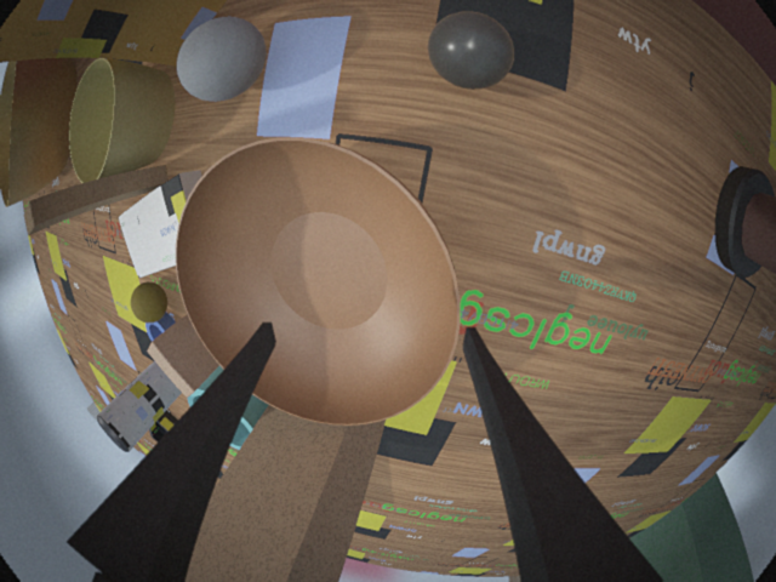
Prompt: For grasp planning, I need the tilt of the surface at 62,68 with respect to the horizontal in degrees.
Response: Roughly 71°.

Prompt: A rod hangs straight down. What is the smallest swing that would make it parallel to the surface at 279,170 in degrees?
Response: Roughly 45°.

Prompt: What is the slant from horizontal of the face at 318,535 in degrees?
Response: Roughly 90°.

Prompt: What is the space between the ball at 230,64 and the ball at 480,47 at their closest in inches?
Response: Roughly 3.7 inches.

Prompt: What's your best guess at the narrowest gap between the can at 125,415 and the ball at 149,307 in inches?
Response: Roughly 2.6 inches.

